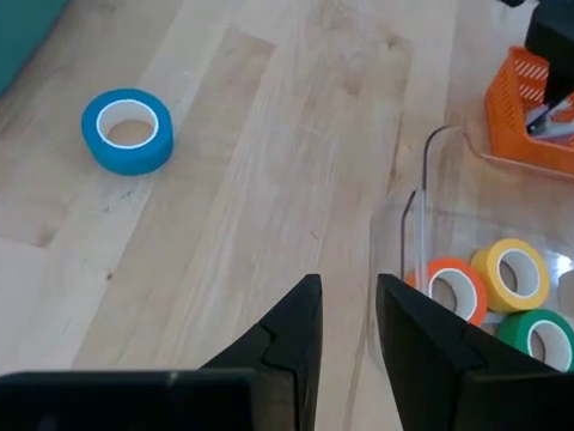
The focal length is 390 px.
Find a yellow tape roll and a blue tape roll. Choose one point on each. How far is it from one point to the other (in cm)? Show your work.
Yellow tape roll: pixel (512, 252), depth ~ 33.3 cm
Blue tape roll: pixel (129, 103), depth ~ 29.4 cm
Difference in the image plane ~ 33.3 cm
Depth difference = 33.3 - 29.4 = 3.9 cm
Straight-line distance = sqrt(difference in the image plane**2 + depth difference**2) = sqrt(33.3**2 + 3.9**2) = 33.5 cm
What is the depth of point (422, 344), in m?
0.07
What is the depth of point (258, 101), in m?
0.35
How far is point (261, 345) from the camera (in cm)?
6.6
